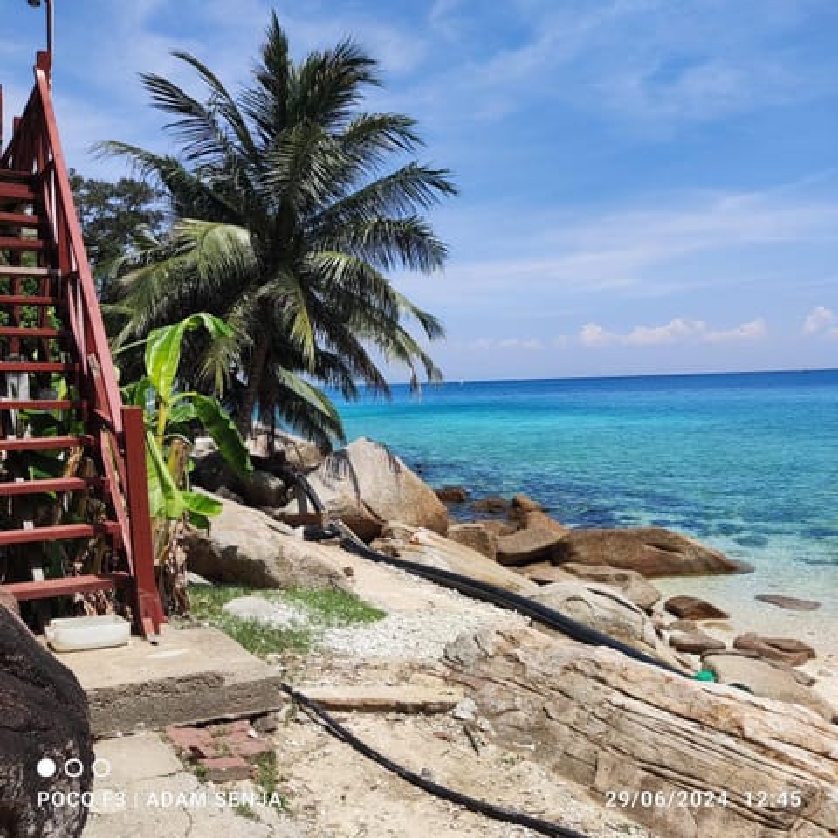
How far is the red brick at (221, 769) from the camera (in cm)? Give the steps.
Endpoints: (203, 772), (252, 766)
Real span ≈ 22.6 cm
Apparent span = √((252 - 203)² + (772 - 766)²) = 49 px
Focal length ≈ 850 px
Depth = focal length × real span / apparent span = 850 × 22.6 / 49 = 392.0 cm
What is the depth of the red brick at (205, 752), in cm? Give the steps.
Endpoints: (187, 755), (226, 747)
Real span ≈ 18.9 cm
Apparent span = √((226 - 187)² + (755 - 747)²) = 40 px
Depth = focal length × real span / apparent span = 850 × 18.9 / 40 = 401.6 cm
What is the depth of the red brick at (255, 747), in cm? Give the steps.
Endpoints: (232, 750), (272, 746)
Real span ≈ 19.5 cm
Apparent span = √((272 - 232)² + (750 - 746)²) = 40 px
Depth = focal length × real span / apparent span = 850 × 19.5 / 40 = 414.4 cm
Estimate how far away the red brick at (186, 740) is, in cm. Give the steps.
Endpoints: (169, 739), (212, 737)
Real span ≈ 20.5 cm
Apparent span = √((212 - 169)² + (739 - 737)²) = 43 px
Depth = focal length × real span / apparent span = 850 × 20.5 / 43 = 405.2 cm
